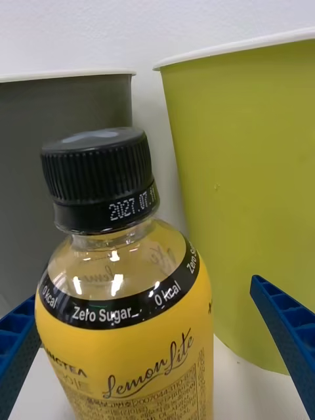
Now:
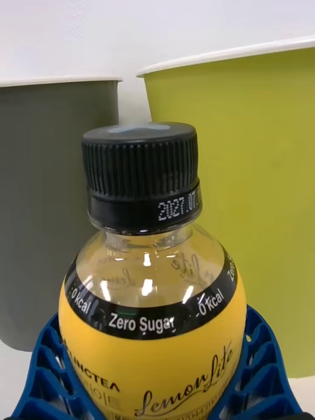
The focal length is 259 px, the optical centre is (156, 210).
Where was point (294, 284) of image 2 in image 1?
out of view
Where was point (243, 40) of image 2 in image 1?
[259, 31]
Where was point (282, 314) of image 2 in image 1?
hidden
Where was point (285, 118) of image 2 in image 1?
out of view
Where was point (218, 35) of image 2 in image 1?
[233, 26]
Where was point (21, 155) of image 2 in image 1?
[38, 151]
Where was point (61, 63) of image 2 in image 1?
[72, 58]
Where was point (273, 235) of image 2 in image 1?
[297, 232]
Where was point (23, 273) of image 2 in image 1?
[39, 270]
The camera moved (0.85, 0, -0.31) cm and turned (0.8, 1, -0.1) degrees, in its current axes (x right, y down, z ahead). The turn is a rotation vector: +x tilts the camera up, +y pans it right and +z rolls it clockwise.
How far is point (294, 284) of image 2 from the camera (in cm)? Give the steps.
Match in image 1: out of view, so can't triangulate
Estimated depth ≈ 15.3 cm
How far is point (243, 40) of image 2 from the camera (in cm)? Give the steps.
Match in image 1: (259, 31)
Lens distortion: small
Corrected for the turn = (259, 31) rotated by (-0.8, -1, 0.1) degrees = (253, 38)
Disparity in x = 253 - 243 = 10 px
Pixels from centre = 253 - 156 = 97 px
Depth = (focal length × move right - pixels from centre × move ahead) / disparity = (259 × 0.85 - 97 × (-0.31)) / 10 = (220.15 - (-30.07)) / 10 = 250.22 / 10 = 25.0 cm
